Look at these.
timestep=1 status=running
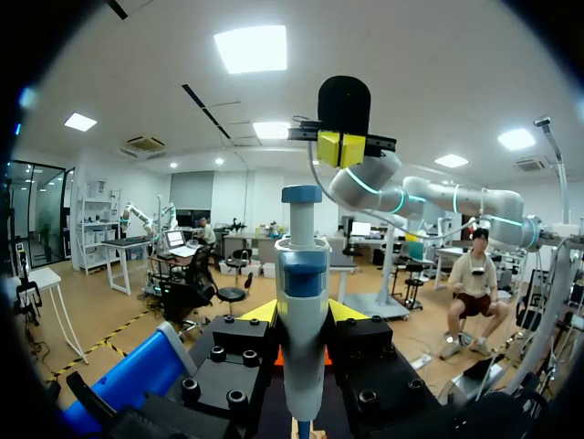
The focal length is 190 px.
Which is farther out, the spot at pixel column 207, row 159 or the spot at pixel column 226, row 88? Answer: The spot at pixel column 207, row 159 is further.
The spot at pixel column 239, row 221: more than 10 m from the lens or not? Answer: No.
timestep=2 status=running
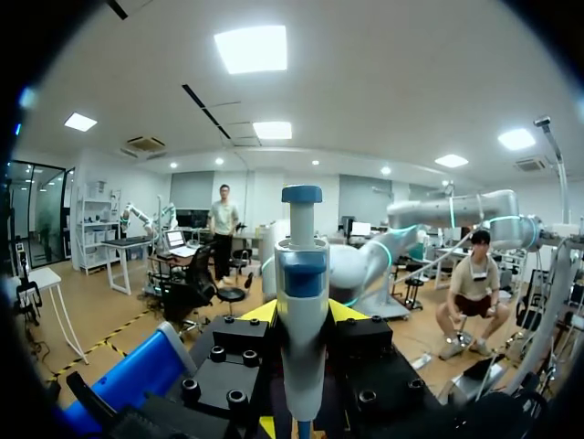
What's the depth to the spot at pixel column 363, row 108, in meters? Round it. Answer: About 2.1 m.
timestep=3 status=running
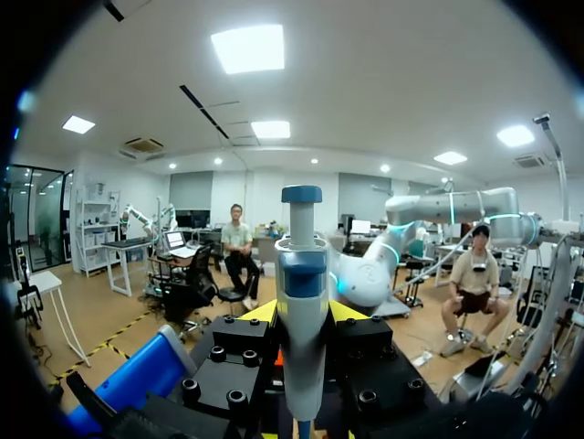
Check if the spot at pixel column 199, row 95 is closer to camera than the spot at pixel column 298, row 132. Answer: Yes.
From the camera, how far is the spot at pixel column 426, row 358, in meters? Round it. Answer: About 1.2 m from the camera.
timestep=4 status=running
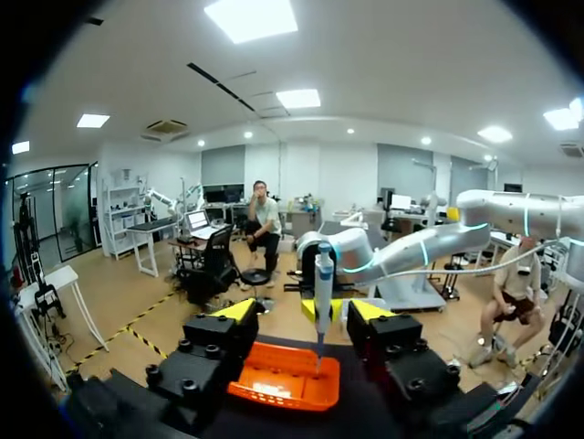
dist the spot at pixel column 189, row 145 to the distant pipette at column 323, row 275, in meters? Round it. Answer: It comes to 5.7 m.
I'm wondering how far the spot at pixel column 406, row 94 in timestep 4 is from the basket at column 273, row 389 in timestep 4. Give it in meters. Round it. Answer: It's about 3.2 m.
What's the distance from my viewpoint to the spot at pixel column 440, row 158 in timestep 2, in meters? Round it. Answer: About 3.2 m.
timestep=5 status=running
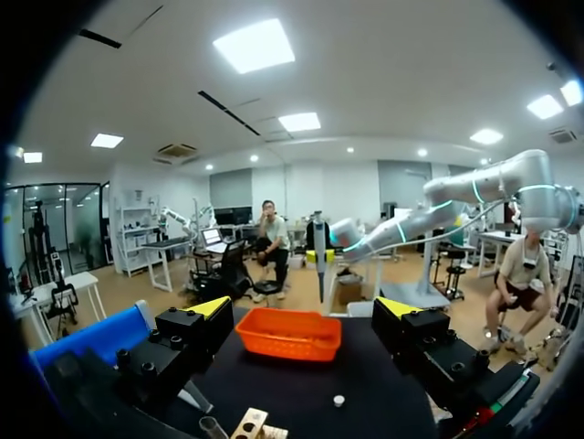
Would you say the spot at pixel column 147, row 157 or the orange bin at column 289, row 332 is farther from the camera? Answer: The spot at pixel column 147, row 157 is more distant.
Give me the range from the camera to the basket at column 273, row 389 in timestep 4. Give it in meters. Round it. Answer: The camera is 0.4 m from the basket at column 273, row 389 in timestep 4.
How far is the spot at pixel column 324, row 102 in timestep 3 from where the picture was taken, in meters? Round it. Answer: It's about 2.1 m away.
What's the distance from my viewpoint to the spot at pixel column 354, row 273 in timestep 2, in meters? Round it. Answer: Depth: 0.3 m.
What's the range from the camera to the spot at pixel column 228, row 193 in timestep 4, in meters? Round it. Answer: Close to 5.5 m.
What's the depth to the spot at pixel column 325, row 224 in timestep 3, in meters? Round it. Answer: It's roughly 5.5 m from the lens.
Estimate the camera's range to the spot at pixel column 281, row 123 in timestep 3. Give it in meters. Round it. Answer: Depth: 2.6 m.
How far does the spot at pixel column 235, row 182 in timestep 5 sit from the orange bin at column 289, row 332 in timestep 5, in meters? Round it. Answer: About 5.9 m.
